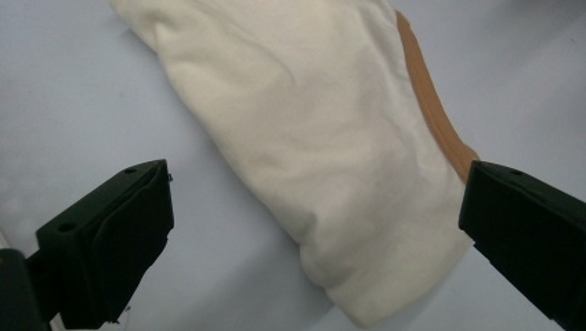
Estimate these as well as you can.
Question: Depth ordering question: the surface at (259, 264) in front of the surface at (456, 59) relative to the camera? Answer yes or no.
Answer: Yes.

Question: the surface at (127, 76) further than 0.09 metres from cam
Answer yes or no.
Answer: Yes.

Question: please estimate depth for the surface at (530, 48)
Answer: 0.214 metres.

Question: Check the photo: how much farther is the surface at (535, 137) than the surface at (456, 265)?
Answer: 0.030 metres.

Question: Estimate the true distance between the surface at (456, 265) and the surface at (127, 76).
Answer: 0.217 metres.

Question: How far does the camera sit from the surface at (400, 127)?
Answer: 0.179 metres.

